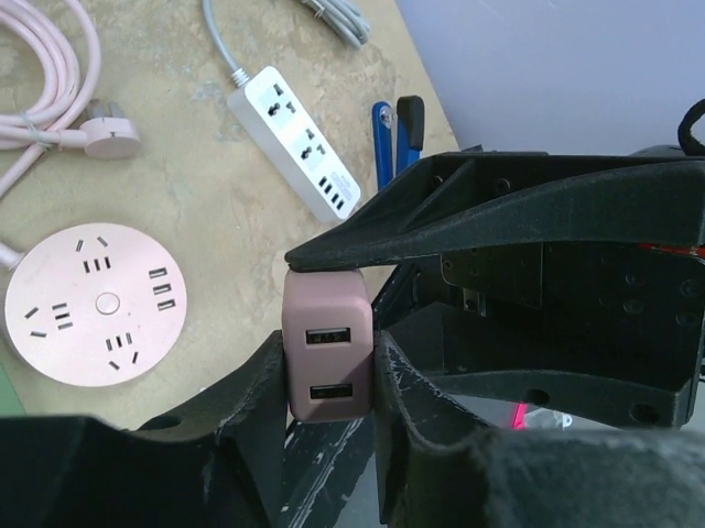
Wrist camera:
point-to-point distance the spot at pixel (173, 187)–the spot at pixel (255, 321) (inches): 5.4
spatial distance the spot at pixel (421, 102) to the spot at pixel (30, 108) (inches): 15.0
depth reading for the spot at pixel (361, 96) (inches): 20.5
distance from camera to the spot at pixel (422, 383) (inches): 3.8
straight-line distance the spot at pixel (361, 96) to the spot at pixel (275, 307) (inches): 11.1
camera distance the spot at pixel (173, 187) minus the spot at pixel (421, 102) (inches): -6.2
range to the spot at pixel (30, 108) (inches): 10.6
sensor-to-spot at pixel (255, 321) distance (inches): 15.6
